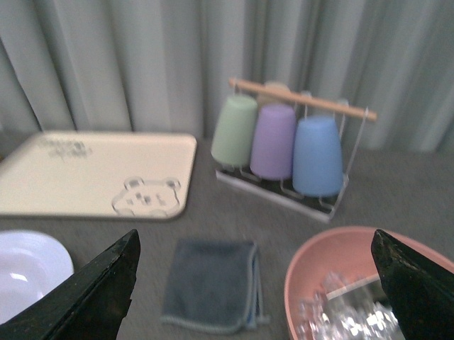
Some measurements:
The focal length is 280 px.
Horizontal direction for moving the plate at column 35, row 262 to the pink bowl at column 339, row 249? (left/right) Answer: Right.
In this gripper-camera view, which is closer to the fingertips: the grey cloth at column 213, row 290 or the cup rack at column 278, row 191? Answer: The grey cloth.
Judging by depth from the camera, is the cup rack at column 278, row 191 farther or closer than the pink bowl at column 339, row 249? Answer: Farther.
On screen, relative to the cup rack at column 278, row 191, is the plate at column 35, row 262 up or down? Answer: Down.
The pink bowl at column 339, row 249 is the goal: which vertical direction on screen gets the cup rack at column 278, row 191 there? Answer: Down.
